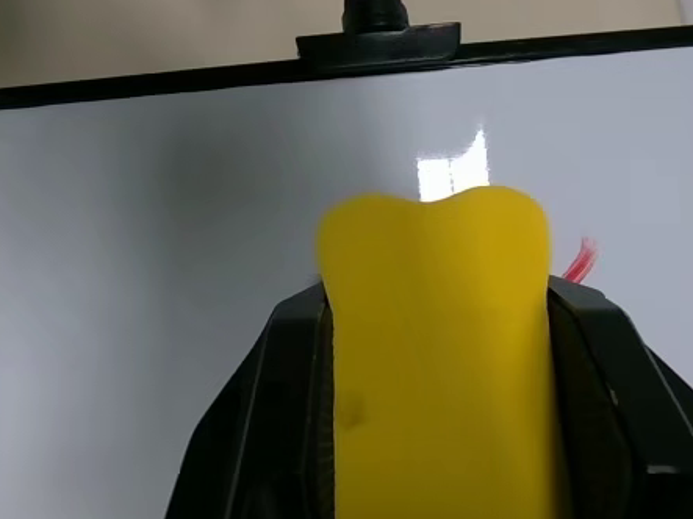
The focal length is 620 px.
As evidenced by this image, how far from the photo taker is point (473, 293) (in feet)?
0.27

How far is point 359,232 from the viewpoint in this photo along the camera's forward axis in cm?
9.1

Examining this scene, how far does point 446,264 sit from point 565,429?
0.03 m

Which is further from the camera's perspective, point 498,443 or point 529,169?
point 529,169

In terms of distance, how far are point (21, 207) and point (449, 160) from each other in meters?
0.08

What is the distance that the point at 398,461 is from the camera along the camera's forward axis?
79mm

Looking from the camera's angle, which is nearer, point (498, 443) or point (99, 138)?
point (498, 443)

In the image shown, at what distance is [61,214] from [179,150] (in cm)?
2.3

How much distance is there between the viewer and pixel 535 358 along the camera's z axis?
0.09 meters

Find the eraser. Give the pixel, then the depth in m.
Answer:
[434,404], 0.080 m

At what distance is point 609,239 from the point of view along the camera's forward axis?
0.362 ft

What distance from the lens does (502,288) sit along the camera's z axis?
0.278ft

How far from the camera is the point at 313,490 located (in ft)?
0.21

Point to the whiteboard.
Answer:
[114, 343]

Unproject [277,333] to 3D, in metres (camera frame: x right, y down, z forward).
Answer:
(-0.009, 0.010, 0.084)

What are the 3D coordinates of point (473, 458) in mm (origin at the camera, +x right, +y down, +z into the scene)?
(16, 26, 79)

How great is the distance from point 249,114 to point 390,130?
26 millimetres

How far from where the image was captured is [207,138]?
113mm

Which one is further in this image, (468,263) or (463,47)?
(463,47)
